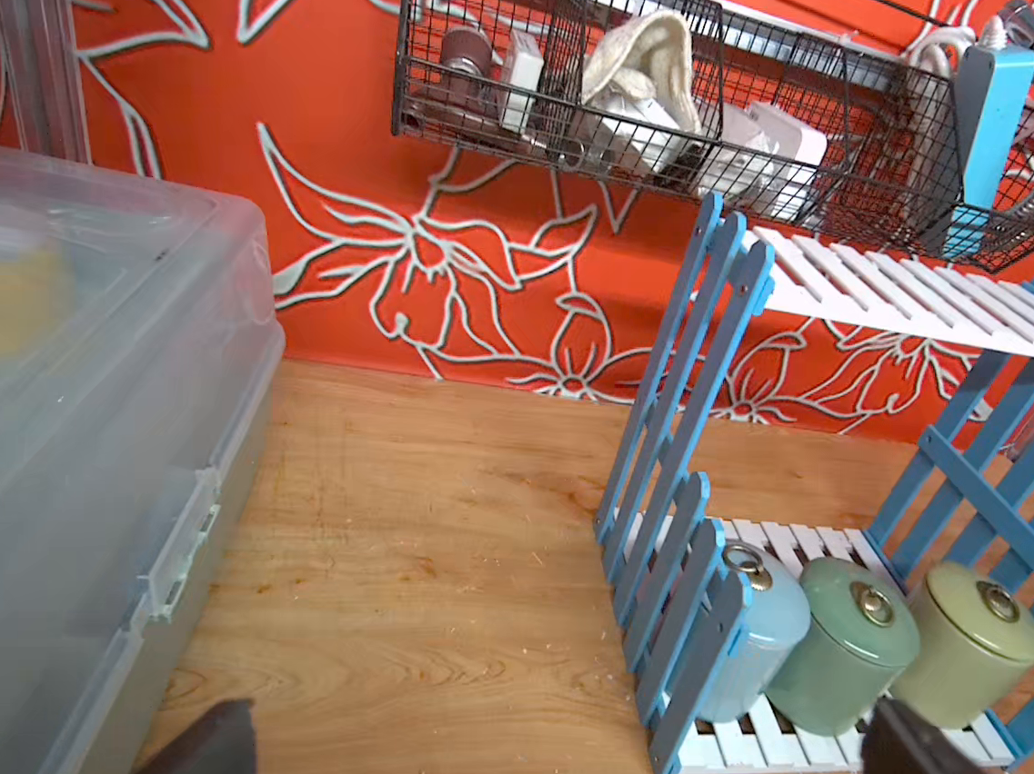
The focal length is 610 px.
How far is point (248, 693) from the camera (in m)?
0.37
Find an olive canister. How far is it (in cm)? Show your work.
Pixel: (854, 654)
Endpoints: (824, 734), (872, 573)
Size in the image = √((872 − 824)² + (734 − 573)²) = 168 px
Physical size ≈ 10.8 cm
Depth = focal length × physical size / size in the image = 610 × 10.8 / 168 = 39.2 cm
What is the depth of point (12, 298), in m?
0.27
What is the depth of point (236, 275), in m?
0.38
